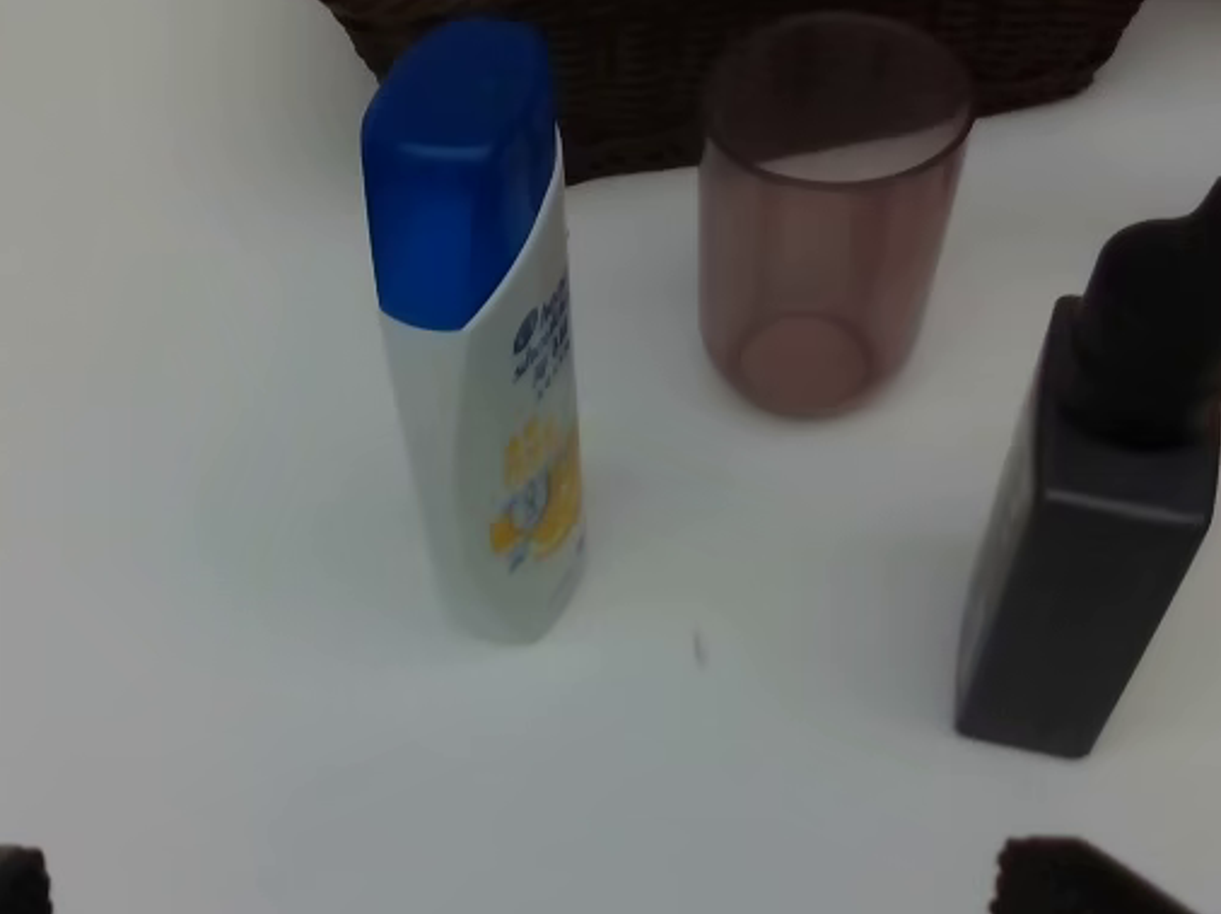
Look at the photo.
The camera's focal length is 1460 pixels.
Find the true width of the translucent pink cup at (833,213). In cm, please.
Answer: 6.7 centimeters.
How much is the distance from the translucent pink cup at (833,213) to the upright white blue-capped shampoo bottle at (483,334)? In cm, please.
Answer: 11.3 centimeters.
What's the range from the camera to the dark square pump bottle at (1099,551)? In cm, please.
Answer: 30.5 centimeters.
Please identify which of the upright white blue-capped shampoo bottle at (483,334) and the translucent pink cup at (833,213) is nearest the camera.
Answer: The upright white blue-capped shampoo bottle.
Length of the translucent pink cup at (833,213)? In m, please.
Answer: 0.116 meters.
